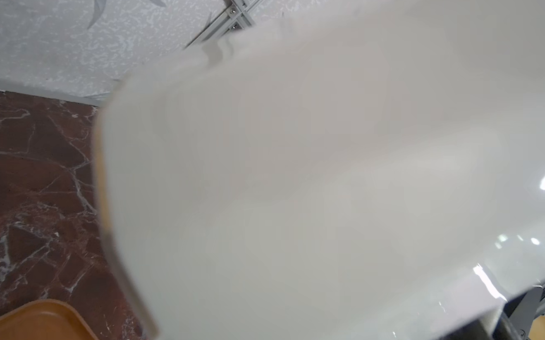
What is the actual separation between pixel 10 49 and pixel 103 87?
0.200 metres

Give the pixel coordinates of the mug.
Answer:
(343, 137)

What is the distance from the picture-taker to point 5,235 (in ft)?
1.182

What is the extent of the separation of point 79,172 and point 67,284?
19.2 cm

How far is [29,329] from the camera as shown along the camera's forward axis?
317 mm

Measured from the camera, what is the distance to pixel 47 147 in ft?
1.591

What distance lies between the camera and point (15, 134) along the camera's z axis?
45.8cm

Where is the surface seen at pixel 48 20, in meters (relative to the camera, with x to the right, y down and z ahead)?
(-0.350, -0.223, 0.496)

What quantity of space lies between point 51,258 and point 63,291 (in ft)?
0.138

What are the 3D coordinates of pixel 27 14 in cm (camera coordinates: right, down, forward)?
(-36.0, -21.8, 47.1)

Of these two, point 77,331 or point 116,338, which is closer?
point 77,331

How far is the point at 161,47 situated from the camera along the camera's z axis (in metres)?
0.707

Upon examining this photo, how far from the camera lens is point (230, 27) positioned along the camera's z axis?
0.739 m

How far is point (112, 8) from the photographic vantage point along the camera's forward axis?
550 millimetres

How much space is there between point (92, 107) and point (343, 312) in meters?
0.717

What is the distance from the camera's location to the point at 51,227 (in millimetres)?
406

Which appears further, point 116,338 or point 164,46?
point 164,46
